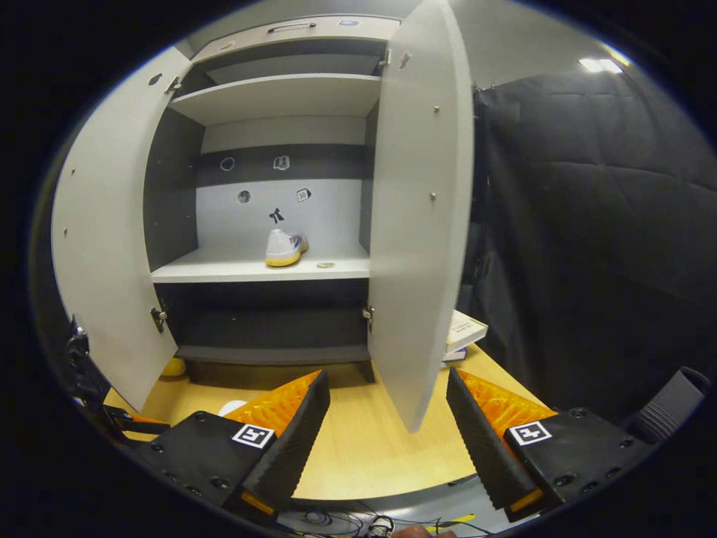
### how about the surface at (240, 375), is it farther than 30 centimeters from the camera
Yes.

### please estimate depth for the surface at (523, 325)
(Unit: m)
Around 0.773 meters.

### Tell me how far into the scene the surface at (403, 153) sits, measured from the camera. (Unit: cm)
The depth is 23.6 centimeters.

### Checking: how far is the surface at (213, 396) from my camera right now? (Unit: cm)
About 40.1 centimeters.

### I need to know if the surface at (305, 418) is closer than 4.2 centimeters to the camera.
No.

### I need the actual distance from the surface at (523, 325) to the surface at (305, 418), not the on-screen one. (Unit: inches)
Just about 38.9 inches.

